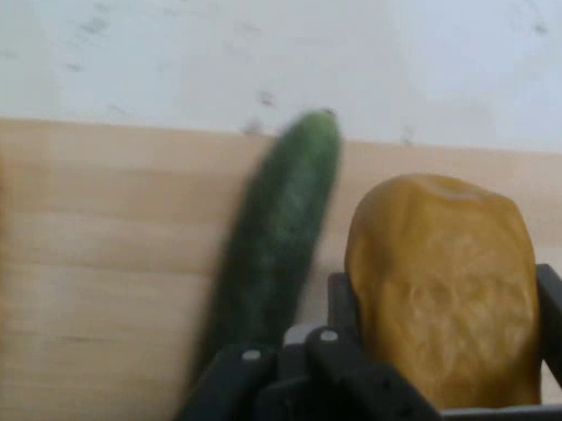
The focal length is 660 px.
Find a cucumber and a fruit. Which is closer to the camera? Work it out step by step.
Cucumber: at (278, 229), depth ≈ 28.3 cm
Fruit: at (445, 283), depth ≈ 15.9 cm
Comparison: 15.9 < 28.3
Closer to the camera: fruit
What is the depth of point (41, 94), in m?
0.36
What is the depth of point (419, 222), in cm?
16.8
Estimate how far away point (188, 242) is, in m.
0.32
